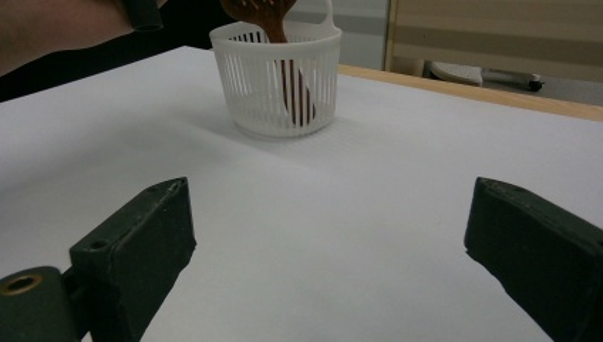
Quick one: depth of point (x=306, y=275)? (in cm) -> about 18.9 cm
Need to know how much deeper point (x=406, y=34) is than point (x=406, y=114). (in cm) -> about 102.7 cm
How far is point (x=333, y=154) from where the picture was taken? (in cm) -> about 29.4 cm
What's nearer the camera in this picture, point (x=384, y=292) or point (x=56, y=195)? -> point (x=384, y=292)
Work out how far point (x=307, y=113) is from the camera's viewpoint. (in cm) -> about 30.9 cm
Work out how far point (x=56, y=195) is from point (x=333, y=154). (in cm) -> about 24.8 cm
